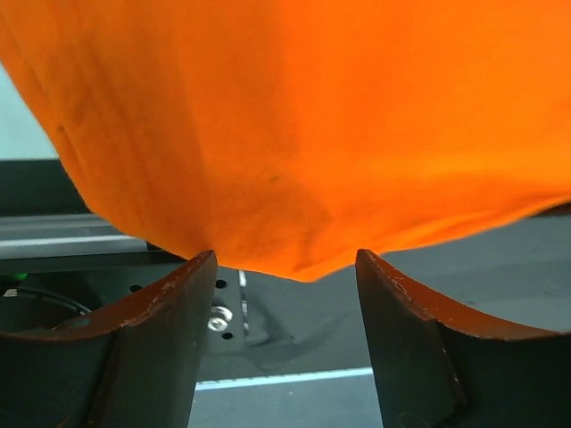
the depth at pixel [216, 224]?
Approximately 164 mm
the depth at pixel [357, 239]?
Approximately 175 mm
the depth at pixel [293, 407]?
Approximately 261 mm
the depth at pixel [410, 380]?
Approximately 85 mm
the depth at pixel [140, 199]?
Approximately 150 mm
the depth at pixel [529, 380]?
Approximately 48 mm
